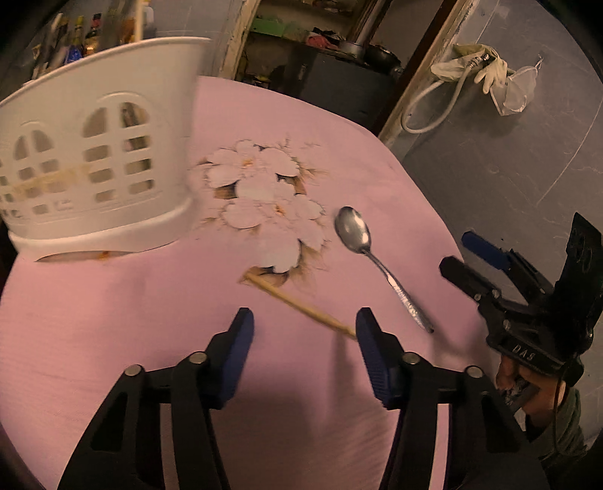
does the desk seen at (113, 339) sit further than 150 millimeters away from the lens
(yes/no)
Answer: no
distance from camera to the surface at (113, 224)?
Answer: Its depth is about 107 millimeters.
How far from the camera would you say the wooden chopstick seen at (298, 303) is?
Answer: It's about 151 millimeters away.
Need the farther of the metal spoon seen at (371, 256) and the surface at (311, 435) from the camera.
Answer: The metal spoon seen at (371, 256), by depth.
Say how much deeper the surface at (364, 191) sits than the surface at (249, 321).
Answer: By about 154 millimeters.
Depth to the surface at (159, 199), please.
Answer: I'd estimate 119 millimeters.
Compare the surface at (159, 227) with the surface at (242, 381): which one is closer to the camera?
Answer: Pretty sure it's the surface at (242, 381).
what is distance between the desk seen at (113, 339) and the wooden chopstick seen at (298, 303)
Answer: I'd say 121 millimeters.
